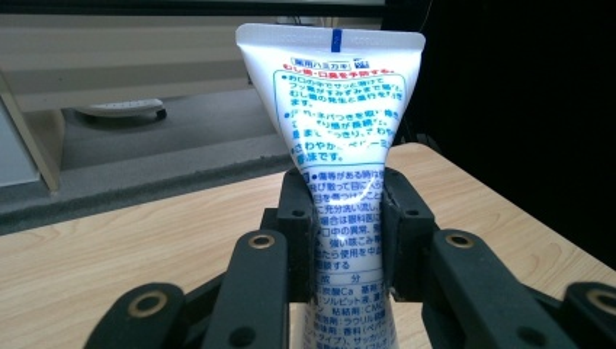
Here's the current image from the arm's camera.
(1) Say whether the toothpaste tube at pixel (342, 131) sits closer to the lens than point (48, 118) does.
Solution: yes
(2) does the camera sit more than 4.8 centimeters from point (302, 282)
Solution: yes
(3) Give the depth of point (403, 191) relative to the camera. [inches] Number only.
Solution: 3.5
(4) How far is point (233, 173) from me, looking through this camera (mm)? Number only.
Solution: 1413
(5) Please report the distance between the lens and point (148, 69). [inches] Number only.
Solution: 45.3
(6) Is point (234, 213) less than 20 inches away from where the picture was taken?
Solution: yes
